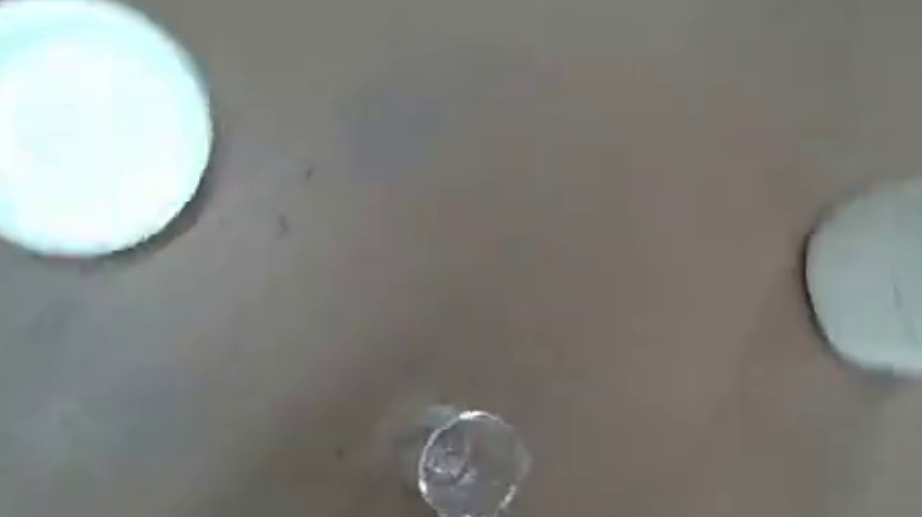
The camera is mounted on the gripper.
The true width of the measuring cup is 81mm.
Of the measuring cup and the white bowl, the more distant from the viewpoint is the measuring cup.
As the crow flies, the measuring cup seen at (x=469, y=465) to the white bowl seen at (x=66, y=119) is 294mm.
